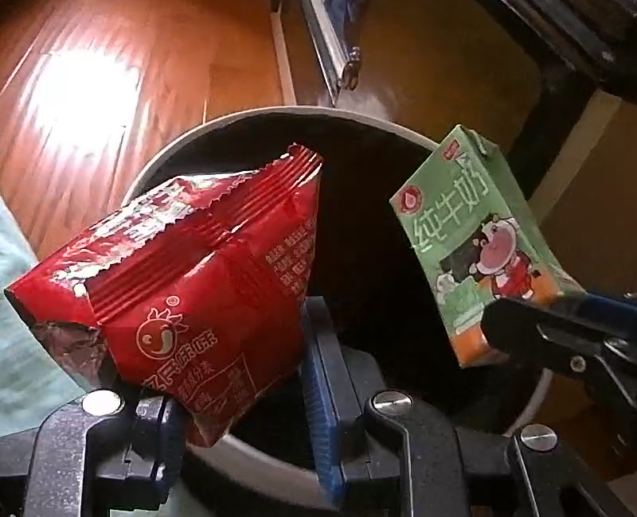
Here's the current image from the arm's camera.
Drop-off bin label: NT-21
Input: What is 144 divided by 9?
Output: 16
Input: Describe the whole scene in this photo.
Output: Two black grippers hold items above a round bin with a pale rim and a dark interior. One has a shiny red packet and the other has a green carton with a cartoon cow on it. Around the bin is a glossy reddish-brown wooden floor with a bright patch of reflected light, and some pale blue fabric shows at the left edge.
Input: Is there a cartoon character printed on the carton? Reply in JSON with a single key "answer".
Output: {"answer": "yes"}
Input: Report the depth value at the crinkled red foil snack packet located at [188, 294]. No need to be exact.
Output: 9 centimetres
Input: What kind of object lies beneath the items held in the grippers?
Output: A round bin with a dark inside
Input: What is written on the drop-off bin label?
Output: NT-21
